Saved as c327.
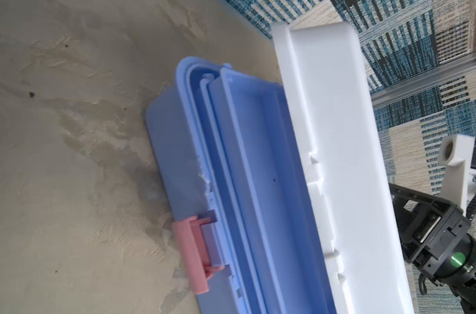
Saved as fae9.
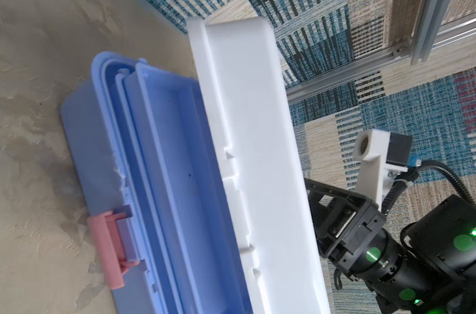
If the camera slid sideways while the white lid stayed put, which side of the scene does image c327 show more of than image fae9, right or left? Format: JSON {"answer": "left"}
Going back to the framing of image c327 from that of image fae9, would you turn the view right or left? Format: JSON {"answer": "left"}
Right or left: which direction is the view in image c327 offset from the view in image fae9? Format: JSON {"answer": "left"}
